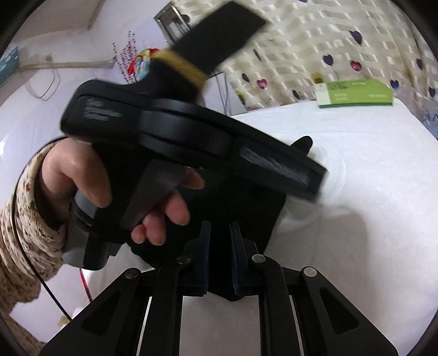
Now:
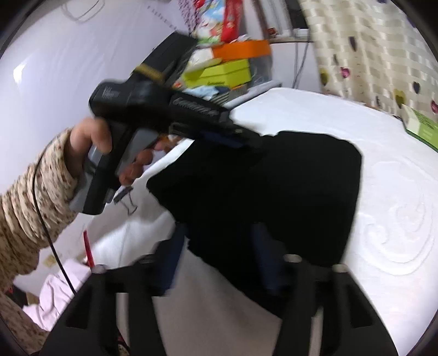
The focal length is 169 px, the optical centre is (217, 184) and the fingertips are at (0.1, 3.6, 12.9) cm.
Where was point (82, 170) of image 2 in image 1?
[71, 219]
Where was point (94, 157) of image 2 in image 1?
[85, 208]
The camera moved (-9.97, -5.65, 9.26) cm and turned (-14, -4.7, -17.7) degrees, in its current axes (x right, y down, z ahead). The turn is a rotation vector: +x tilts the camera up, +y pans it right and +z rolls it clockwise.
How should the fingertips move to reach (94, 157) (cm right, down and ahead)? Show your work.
Same point in image 1: (85, 208)
Lens distortion: too large to triangulate
Depth ≈ 13.7 cm
Right of the camera ≈ -12.6 cm
Down from the camera ≈ -2.7 cm
From the fingertips = (right, down, depth) - fingertips = (-12.6, -2.7, 13.7) - (0.1, 3.6, 12.9) = (-12.7, -6.3, 0.8) cm
If I closed now, would that point be between the fingertips? no
